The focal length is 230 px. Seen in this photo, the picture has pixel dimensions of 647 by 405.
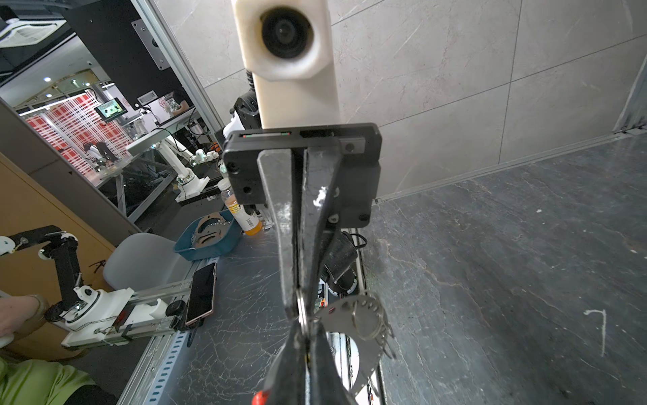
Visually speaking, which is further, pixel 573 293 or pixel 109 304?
pixel 109 304

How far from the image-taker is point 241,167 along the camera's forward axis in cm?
14.5

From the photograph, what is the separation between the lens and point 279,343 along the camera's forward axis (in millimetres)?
473

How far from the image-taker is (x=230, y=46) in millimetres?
537

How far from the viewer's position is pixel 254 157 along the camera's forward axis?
137mm

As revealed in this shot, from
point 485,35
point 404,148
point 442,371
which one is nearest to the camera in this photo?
point 442,371

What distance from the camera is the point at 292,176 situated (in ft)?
0.393

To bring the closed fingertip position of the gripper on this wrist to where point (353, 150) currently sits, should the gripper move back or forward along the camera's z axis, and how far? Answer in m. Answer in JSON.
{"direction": "forward", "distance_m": 0.049}

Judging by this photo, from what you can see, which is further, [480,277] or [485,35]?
[485,35]

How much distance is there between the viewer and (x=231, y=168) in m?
0.148

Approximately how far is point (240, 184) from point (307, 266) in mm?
83

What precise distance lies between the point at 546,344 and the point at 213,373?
585 millimetres

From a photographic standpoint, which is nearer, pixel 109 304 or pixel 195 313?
pixel 195 313

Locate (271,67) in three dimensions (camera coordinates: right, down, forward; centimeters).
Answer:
(-1.6, -5.5, 9.8)

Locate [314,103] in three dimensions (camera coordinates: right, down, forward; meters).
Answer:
(0.003, -0.056, 0.136)

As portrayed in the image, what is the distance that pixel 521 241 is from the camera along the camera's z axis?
44.7cm

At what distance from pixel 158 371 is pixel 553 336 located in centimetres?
76.0

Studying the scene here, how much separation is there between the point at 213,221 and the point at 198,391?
493 mm

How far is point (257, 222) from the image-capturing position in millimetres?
764

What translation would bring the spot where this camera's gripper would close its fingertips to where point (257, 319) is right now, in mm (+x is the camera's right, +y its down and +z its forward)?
(-118, 205, 439)

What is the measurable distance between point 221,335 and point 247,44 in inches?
23.56

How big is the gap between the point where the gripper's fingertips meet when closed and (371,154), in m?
0.102

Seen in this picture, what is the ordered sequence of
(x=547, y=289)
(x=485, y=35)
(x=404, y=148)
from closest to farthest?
(x=547, y=289) → (x=485, y=35) → (x=404, y=148)

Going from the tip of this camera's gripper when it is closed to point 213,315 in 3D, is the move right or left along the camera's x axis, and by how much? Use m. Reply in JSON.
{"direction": "left", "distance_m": 0.247}

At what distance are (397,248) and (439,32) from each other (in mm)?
466

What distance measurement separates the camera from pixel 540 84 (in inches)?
21.77

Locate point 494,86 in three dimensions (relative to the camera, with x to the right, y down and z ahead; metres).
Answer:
(0.461, -0.268, 0.560)
